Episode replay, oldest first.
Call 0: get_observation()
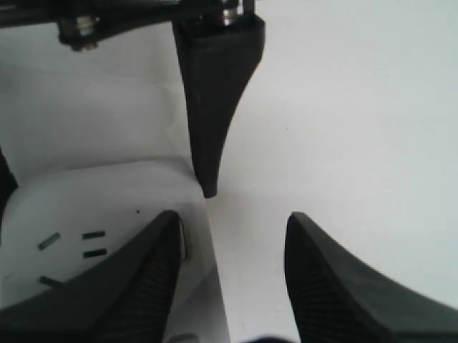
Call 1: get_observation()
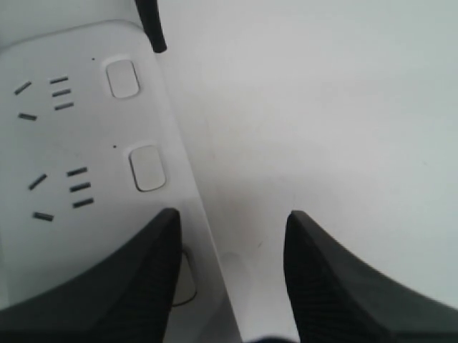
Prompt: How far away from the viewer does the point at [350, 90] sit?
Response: about 172 mm

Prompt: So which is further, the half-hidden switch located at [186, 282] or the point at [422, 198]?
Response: the point at [422, 198]

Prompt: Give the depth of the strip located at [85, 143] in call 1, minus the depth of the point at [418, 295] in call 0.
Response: 58 mm

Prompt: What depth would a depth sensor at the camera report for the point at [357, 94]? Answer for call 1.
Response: about 172 mm

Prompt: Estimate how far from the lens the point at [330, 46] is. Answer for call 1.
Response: about 178 mm

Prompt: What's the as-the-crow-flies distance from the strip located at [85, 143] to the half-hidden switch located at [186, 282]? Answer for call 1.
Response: about 60 mm

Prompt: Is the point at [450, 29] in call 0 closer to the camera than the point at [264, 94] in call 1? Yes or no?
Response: no

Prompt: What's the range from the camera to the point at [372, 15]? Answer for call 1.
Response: about 185 mm

